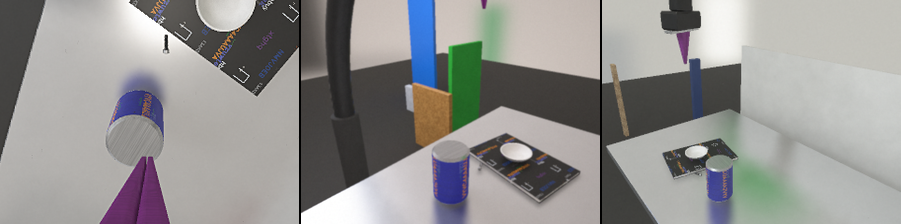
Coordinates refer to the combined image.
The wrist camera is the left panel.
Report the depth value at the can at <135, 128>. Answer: 0.438 metres
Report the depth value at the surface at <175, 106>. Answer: 0.543 metres
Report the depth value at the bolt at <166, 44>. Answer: 0.503 metres
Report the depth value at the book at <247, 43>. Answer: 0.495 metres
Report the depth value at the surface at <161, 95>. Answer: 0.537 metres
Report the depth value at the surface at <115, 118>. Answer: 0.449 metres
